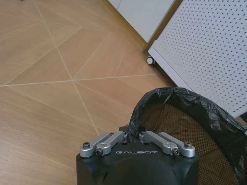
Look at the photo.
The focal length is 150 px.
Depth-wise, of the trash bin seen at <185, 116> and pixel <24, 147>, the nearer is the trash bin seen at <185, 116>.
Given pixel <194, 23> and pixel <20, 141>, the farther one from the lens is pixel <194, 23>.
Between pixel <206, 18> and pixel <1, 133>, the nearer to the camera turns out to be pixel <1, 133>.
